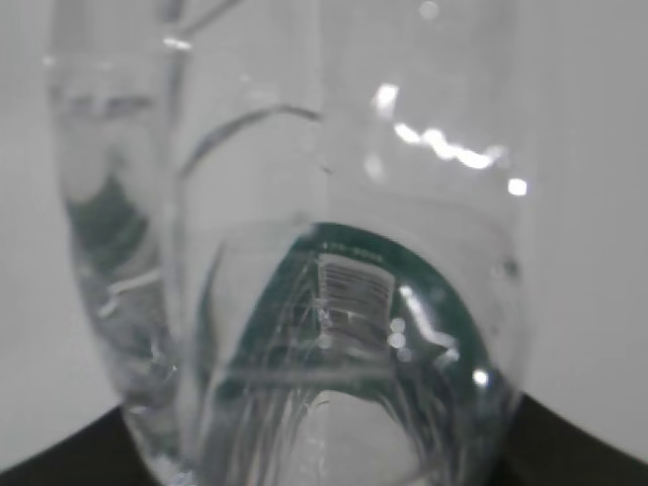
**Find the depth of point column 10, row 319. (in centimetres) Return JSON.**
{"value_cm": 20.7}

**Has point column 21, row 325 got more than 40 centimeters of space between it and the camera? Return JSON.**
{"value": false}

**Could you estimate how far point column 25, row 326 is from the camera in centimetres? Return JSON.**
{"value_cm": 21.5}

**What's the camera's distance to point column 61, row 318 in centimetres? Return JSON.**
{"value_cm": 23.8}

